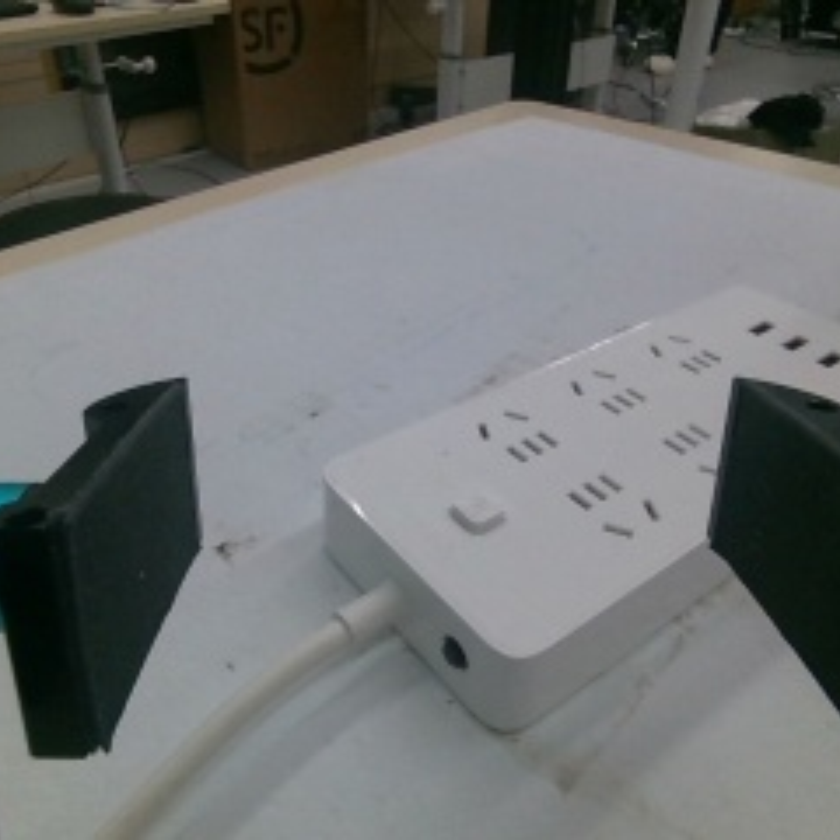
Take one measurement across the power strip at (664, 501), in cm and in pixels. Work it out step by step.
Real span ≈ 8.9 cm
Edge pixels: (557, 363), (724, 579)
Span in pixels = √((724 − 557)² + (579 − 363)²) = 273 px
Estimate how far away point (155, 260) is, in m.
0.411
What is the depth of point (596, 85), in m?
2.534
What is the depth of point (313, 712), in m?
0.192
